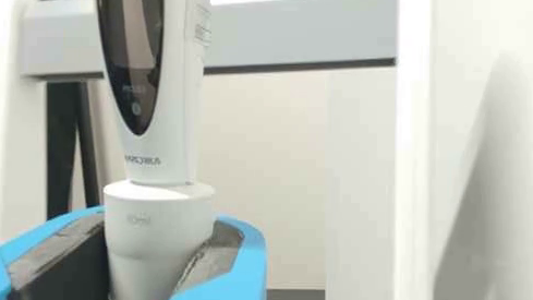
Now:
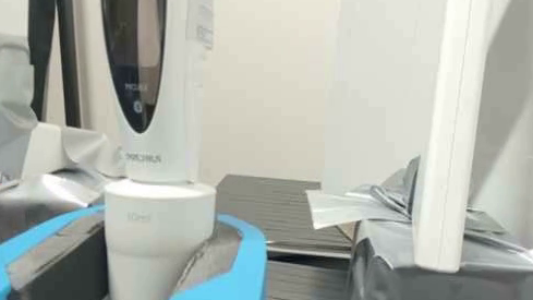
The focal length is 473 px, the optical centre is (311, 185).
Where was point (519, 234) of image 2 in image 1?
out of view
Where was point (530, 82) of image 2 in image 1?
[492, 265]
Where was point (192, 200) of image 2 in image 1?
moved
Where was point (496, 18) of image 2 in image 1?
[457, 198]
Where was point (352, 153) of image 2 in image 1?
[352, 285]
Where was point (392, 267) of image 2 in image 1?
out of view
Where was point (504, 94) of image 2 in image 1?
[472, 269]
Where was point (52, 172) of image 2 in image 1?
out of view
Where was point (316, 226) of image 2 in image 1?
out of view
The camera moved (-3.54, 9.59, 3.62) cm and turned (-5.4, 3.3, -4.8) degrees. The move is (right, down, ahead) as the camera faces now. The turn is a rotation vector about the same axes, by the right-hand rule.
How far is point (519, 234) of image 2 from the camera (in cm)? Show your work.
In image 1: out of view, so can't triangulate
Estimated depth ≈ 30.6 cm
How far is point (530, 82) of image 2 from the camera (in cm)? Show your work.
In image 1: (492, 265)
Lens distortion: small
With the camera's turn undone = (492, 265) rotated by (5.4, -3.3, 4.8) degrees = (454, 232)
Shift in y = 232 − 82 = 150 px
Pixels from centre = 232 − 185 = 47 px
Depth = (focal length × move down − pixels from centre × move ahead) / shift = (473 × 9.59 − 47 × 3.62) / 150 = (4536.07 − 170.14) / 150 = 4365.93 / 150 = 29.1 cm
